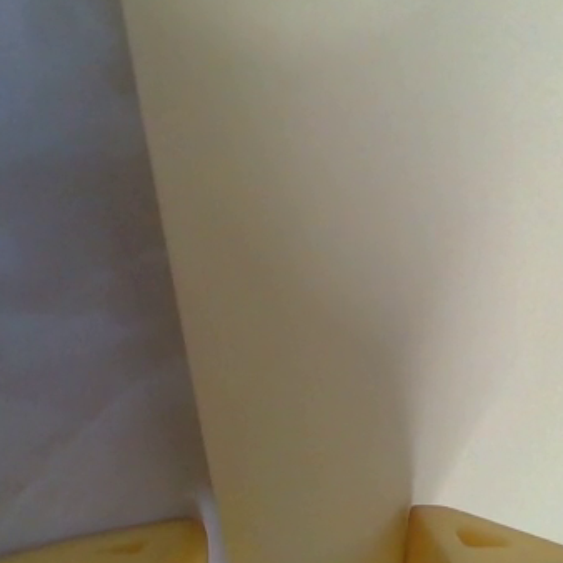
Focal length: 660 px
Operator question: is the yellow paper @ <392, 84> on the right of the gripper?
Yes.
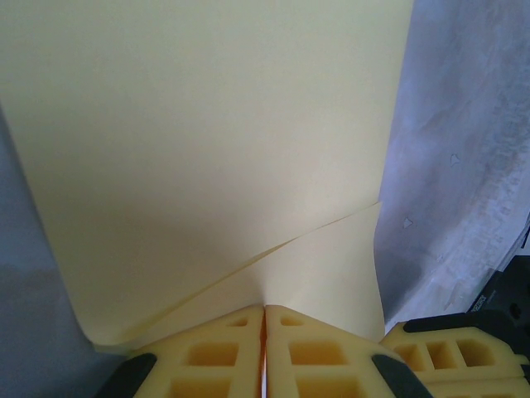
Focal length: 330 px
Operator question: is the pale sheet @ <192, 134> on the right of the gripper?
No.
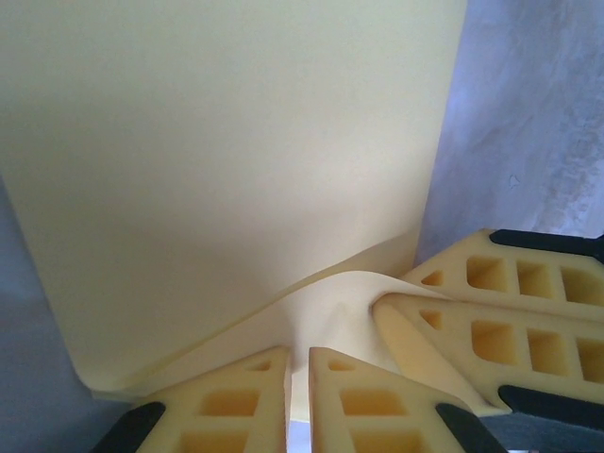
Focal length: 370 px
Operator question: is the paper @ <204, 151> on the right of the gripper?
No.
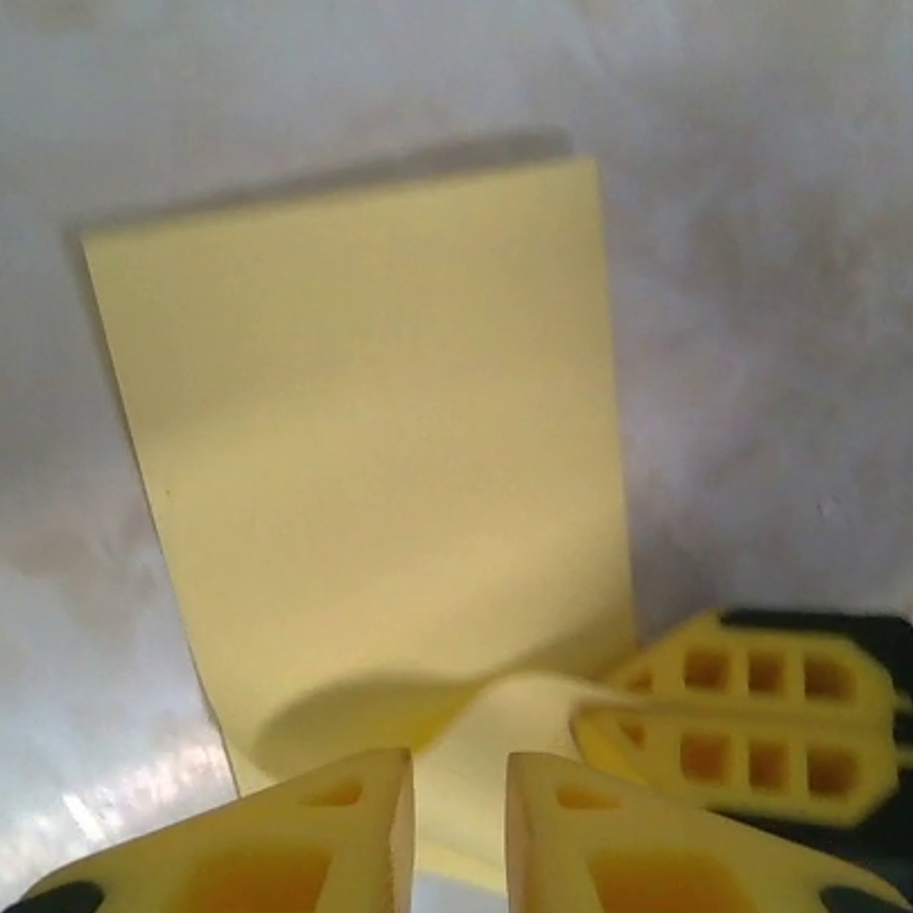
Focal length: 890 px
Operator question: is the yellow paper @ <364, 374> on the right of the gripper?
No.
